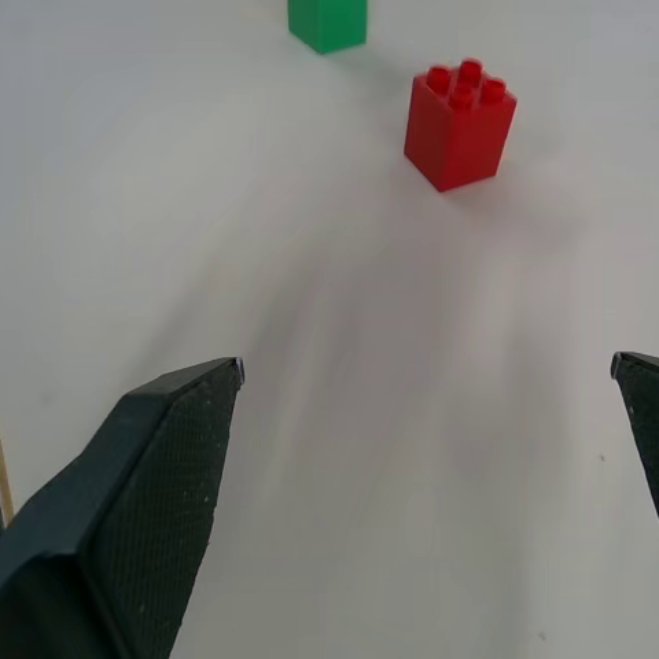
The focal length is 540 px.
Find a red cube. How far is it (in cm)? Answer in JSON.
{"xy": [459, 122], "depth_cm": 20.8}
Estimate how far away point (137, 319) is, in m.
0.18
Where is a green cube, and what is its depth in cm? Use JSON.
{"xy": [328, 21], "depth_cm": 28.0}
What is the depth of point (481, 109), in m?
0.21
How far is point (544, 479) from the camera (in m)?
0.15
